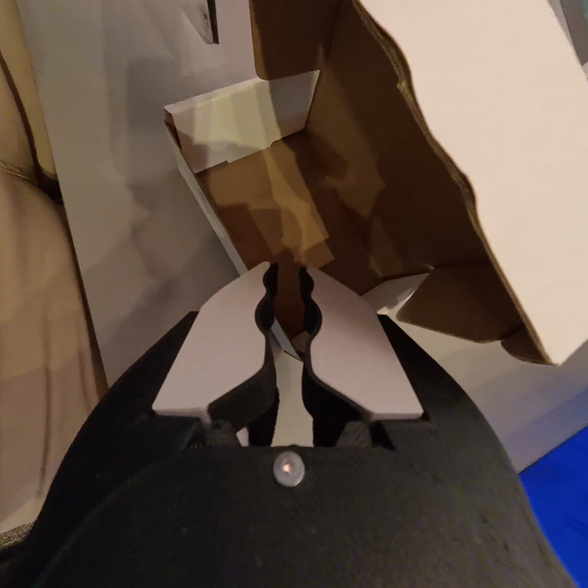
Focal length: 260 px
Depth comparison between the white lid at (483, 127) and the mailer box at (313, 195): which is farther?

mailer box

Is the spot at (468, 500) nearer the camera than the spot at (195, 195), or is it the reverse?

spot at (468, 500)

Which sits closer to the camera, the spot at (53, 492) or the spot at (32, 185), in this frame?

spot at (53, 492)

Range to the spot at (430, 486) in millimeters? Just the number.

49

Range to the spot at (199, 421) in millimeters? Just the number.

62

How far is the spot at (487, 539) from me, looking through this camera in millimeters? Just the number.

43

